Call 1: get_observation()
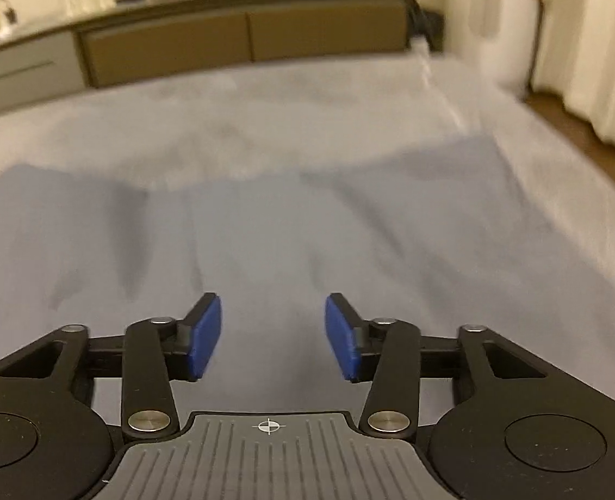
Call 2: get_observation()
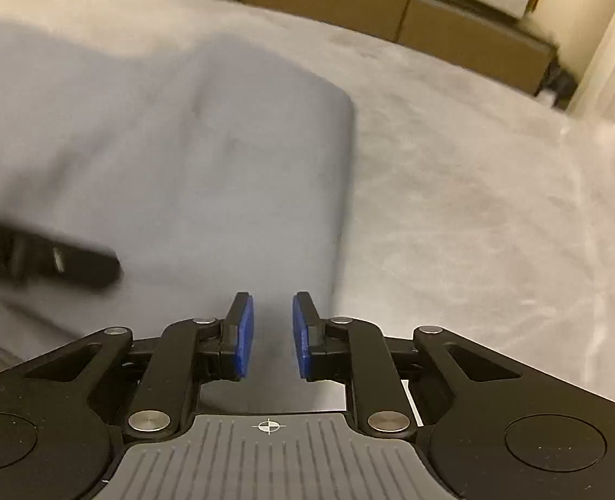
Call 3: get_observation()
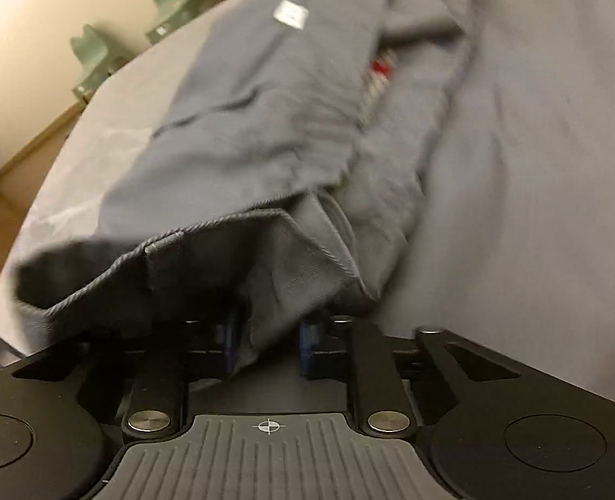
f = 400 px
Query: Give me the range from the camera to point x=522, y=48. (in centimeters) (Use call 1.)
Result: Roughly 141 centimeters from the viewpoint.
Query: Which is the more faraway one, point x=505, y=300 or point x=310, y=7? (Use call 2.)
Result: Point x=310, y=7 is further.
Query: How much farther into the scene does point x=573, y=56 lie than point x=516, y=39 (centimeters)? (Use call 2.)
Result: My estimate is 28 centimeters.
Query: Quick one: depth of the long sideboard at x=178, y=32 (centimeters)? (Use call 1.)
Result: I'd say 119 centimeters.
